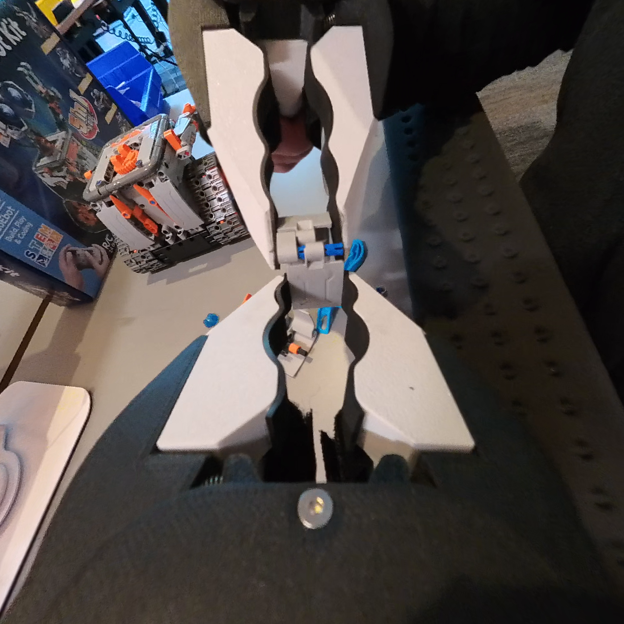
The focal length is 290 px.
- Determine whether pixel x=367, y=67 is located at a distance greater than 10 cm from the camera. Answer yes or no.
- yes
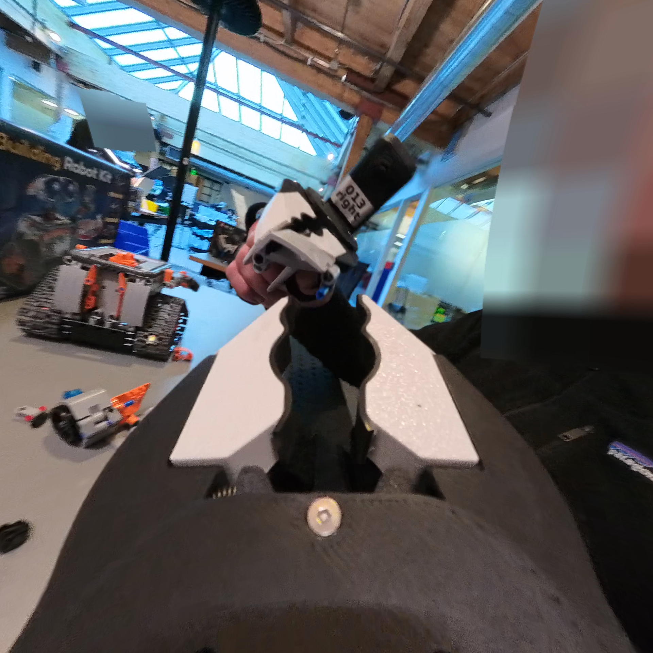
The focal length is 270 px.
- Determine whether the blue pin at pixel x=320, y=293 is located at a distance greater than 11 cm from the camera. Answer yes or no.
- yes
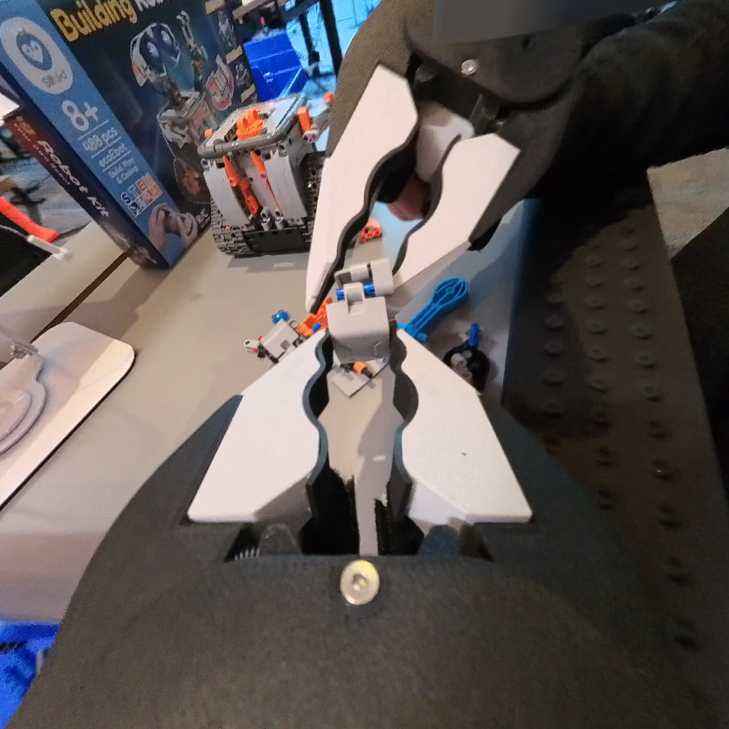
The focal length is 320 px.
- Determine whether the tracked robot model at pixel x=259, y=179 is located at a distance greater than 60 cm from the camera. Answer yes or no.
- no
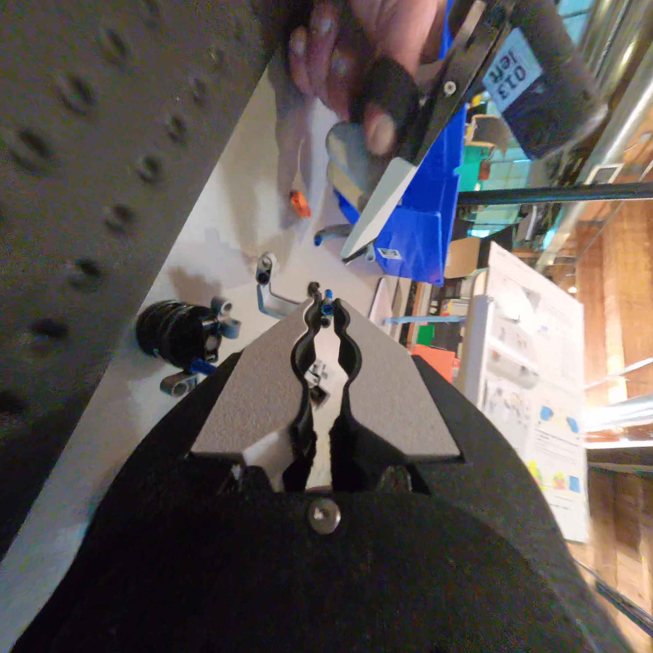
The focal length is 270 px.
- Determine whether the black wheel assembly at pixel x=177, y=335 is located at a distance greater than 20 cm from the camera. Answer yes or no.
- no
